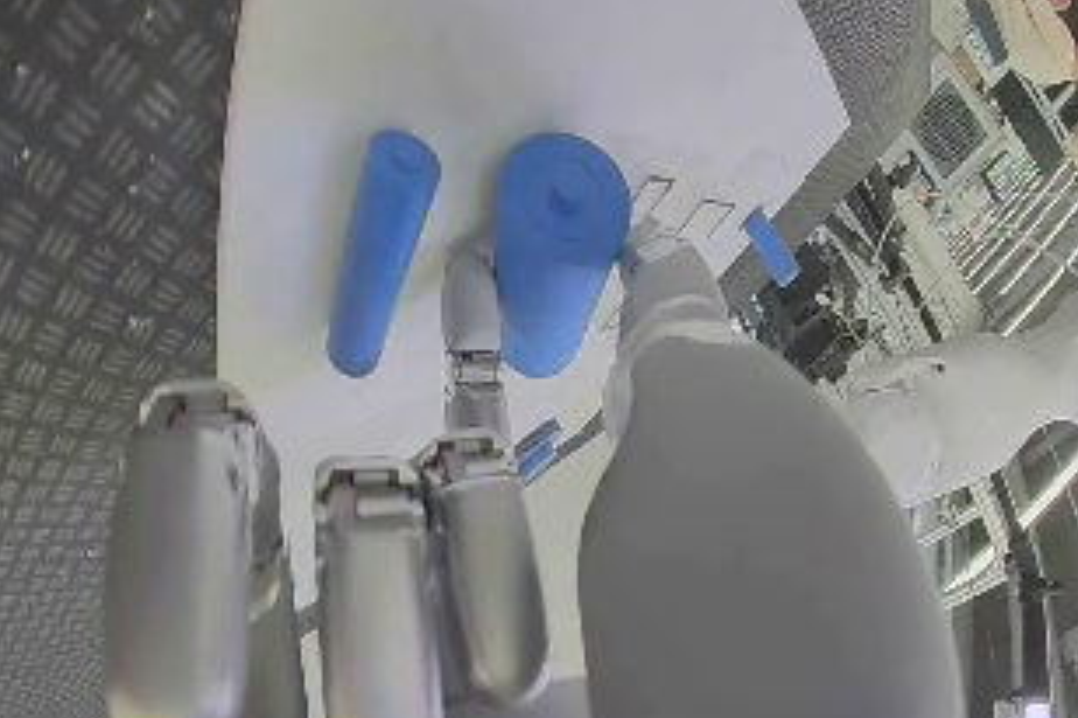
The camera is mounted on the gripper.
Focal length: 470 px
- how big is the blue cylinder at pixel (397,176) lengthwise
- It's about 4.9 cm long.
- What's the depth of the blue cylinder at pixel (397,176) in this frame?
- 7.7 cm, roughly.
